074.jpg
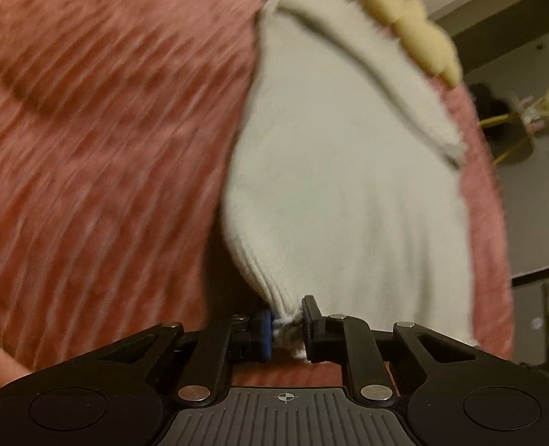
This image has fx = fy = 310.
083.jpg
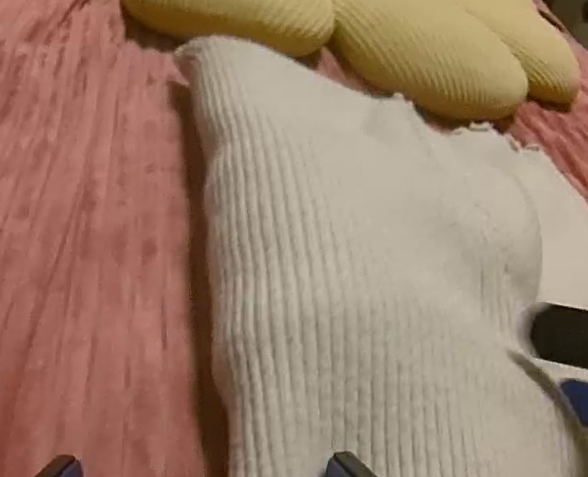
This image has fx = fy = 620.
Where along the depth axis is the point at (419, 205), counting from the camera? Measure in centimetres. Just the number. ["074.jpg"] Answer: 32.2
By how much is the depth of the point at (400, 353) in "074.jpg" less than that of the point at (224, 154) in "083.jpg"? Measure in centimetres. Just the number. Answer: 14.9
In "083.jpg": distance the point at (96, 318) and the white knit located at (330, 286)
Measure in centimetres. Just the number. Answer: 8.9
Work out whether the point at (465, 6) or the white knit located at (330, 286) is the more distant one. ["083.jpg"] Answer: point at (465, 6)
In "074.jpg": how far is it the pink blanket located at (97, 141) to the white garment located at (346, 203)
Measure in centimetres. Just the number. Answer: 18.2
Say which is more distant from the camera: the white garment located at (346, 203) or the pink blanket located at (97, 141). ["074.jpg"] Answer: white garment
